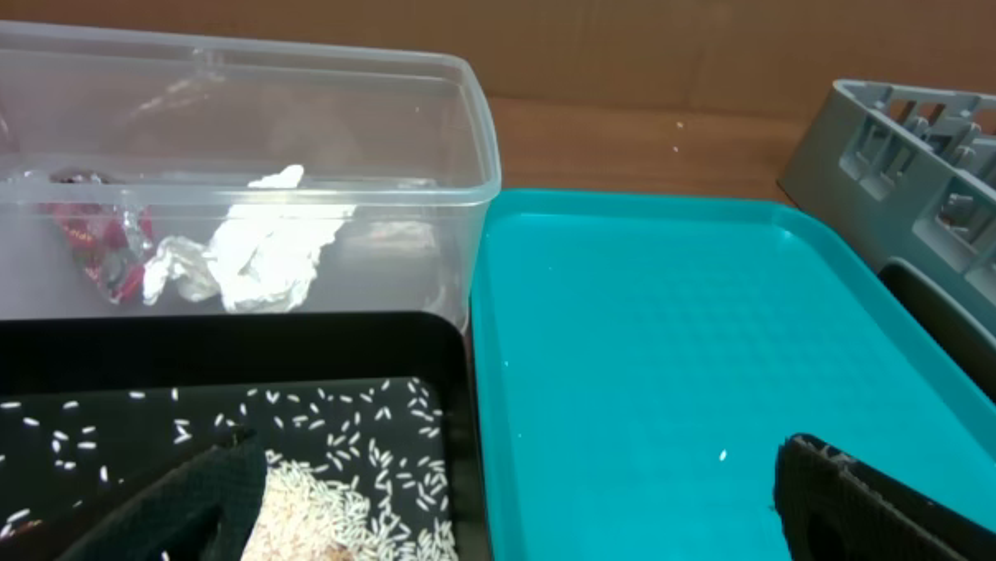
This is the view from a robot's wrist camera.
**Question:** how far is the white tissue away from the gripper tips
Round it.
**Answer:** 21 centimeters

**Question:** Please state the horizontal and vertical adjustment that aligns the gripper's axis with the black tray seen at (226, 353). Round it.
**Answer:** left: 14 centimeters, then down: 8 centimeters

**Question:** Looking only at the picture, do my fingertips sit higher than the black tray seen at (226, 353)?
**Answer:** no

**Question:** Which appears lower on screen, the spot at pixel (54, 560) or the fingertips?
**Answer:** the spot at pixel (54, 560)

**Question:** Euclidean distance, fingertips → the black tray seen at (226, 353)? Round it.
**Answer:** 22 centimeters

